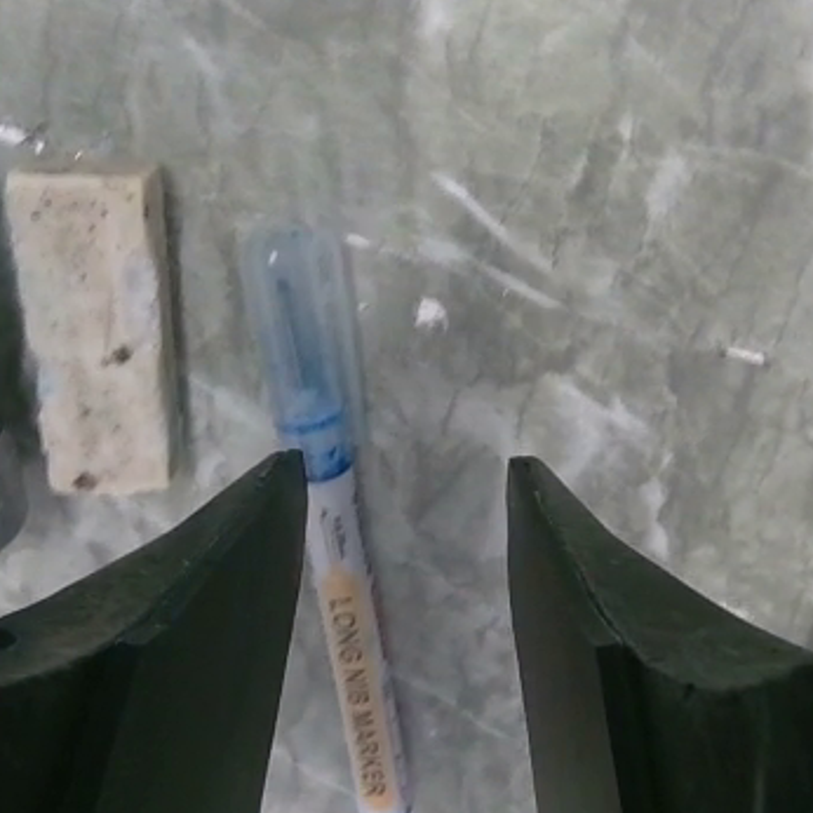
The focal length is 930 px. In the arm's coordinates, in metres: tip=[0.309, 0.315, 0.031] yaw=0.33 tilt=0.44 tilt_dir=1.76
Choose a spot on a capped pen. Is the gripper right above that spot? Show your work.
Capped pen: pixel (334, 600)
Going straight down, the gripper lands at: (398, 425)
Error right in the image ≈ -0.013 m
Error up in the image ≈ -0.031 m
Image right, in the arm's axes = (cos(yaw), sin(yaw)) = (cos(0.33), sin(0.33)) = (0.946, 0.324)
Image up, in the arm's axes = (-sin(yaw), cos(yaw)) = (-0.324, 0.946)
Move = error right * image right + error up * image up = -0.013 * (0.946, 0.324) + (-0.031) * (-0.324, 0.946) = (-0.002, -0.034) m
New position = tip + move = (0.309, 0.315) + (-0.002, -0.034) = (0.307, 0.281) m
Distance to move = sqrt((-0.002)^2 + (-0.034)^2) = 0.034 m
Lined up (within 0.02 m)? 0.034 >= 0.02, so no
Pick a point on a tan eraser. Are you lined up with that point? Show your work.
Tan eraser: pixel (92, 353)
Going straight down, the gripper lands at: (398, 425)
Error right in the image ≈ -0.047 m
Error up in the image ≈ 0.021 m
Image right, in the arm's axes = (cos(yaw), sin(yaw)) = (cos(0.33), sin(0.33)) = (0.946, 0.324)
Image up, in the arm's axes = (-sin(yaw), cos(yaw)) = (-0.324, 0.946)
Move = error right * image right + error up * image up = -0.047 * (0.946, 0.324) + 0.021 * (-0.324, 0.946) = (-0.051, 0.005) m
New position = tip + move = (0.309, 0.315) + (-0.051, 0.005) = (0.258, 0.320) m
Distance to move = sqrt((-0.051)^2 + 0.005^2) = 0.051 m
Lined up (within 0.02 m)? 0.051 >= 0.02, so no
